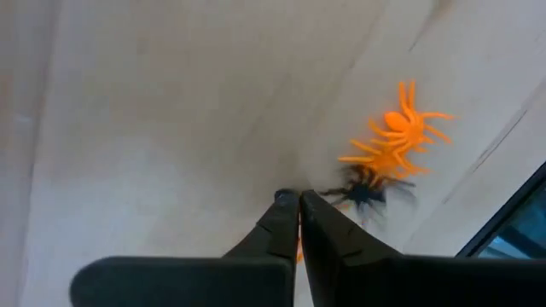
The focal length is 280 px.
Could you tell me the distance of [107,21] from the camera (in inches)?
2.45

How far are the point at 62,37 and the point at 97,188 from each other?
0.139ft

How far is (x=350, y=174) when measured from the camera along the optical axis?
0.355 feet

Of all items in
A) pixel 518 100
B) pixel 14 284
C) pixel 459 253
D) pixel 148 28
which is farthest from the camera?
pixel 459 253

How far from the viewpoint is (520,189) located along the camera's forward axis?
15.2 cm

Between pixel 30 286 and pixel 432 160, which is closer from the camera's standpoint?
pixel 30 286

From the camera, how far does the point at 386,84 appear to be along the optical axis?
0.302 ft

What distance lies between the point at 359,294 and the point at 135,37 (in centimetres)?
7.4

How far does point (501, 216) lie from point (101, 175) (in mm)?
203

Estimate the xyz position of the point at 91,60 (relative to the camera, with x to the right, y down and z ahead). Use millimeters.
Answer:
(-44, -23, 65)

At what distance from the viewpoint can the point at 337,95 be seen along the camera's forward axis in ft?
0.29

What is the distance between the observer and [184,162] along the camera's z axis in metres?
0.09

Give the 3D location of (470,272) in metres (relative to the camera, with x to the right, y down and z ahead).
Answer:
(0.025, 0.015, 0.035)

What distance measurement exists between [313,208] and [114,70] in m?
0.07

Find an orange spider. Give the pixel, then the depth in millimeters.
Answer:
(394,139), 105 millimeters

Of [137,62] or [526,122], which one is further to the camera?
[526,122]

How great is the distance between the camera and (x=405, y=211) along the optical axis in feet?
0.43

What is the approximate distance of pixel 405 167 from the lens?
114 mm

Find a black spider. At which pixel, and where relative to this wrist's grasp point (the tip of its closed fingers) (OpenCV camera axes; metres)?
[368,192], offset (0.029, -0.004, 0.005)
